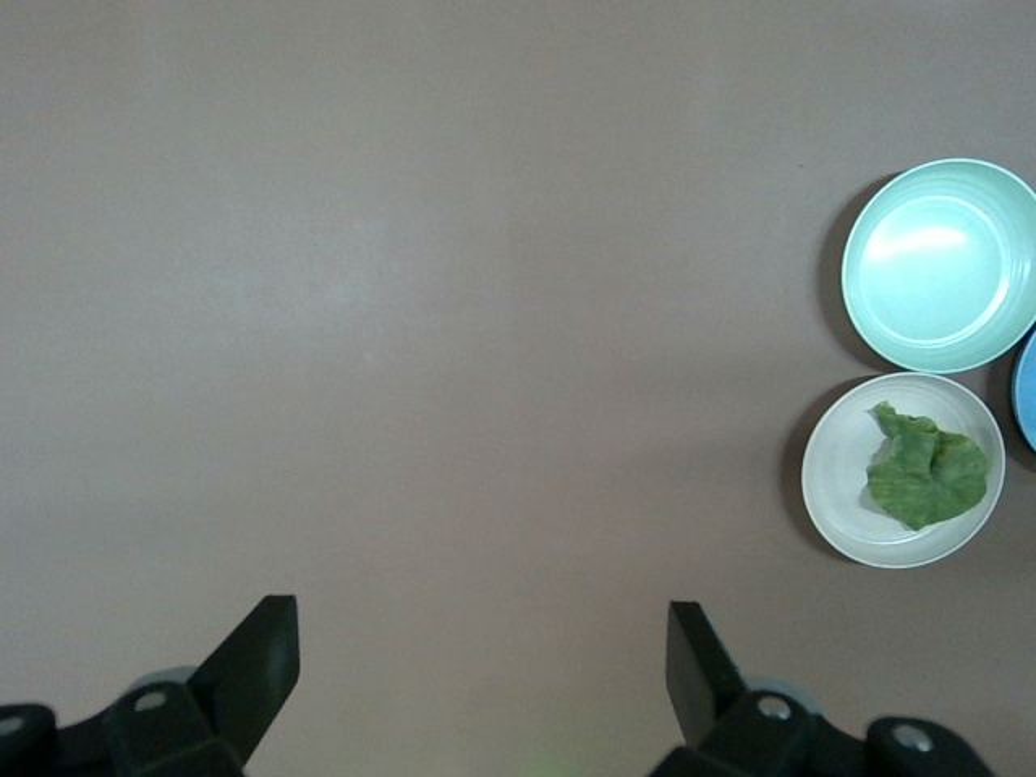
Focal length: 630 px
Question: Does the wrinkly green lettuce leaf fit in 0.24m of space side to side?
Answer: yes

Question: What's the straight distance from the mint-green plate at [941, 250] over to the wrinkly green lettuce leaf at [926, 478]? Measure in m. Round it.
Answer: approx. 0.22m

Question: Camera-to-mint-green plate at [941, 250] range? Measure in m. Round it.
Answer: approx. 0.60m

